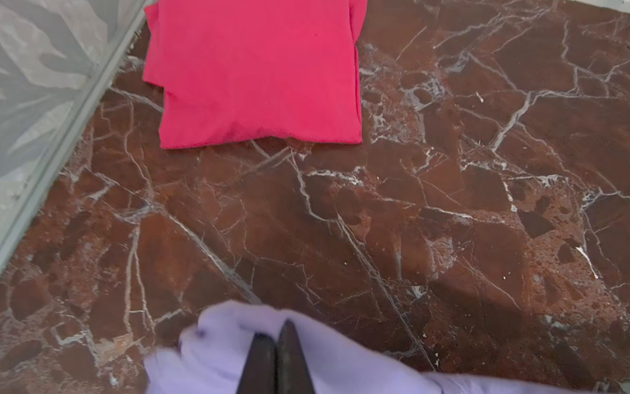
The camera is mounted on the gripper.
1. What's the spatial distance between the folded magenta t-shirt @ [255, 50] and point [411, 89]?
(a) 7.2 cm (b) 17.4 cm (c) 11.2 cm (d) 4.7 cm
b
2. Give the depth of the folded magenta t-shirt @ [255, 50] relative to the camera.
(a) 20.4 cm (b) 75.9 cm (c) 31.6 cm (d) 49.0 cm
c
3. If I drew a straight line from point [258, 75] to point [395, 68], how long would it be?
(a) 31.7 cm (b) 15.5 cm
b
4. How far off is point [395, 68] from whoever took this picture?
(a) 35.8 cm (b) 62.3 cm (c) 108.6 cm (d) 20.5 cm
a
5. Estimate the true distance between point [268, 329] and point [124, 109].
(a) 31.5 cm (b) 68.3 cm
a
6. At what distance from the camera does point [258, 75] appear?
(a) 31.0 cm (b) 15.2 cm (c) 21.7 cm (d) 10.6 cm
a
